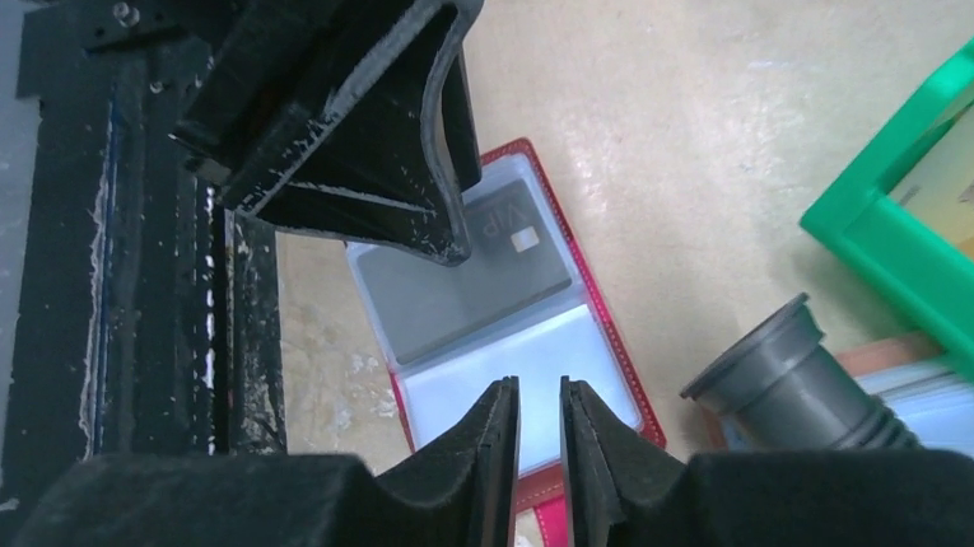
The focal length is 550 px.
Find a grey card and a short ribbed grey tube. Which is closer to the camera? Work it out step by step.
Grey card: at (434, 300), depth ≈ 24.5 cm
Short ribbed grey tube: at (774, 383), depth ≈ 16.9 cm
Comparison: 16.9 < 24.5
Closer: short ribbed grey tube
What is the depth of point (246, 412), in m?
0.268
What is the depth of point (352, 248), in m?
0.255
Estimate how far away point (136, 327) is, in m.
0.284
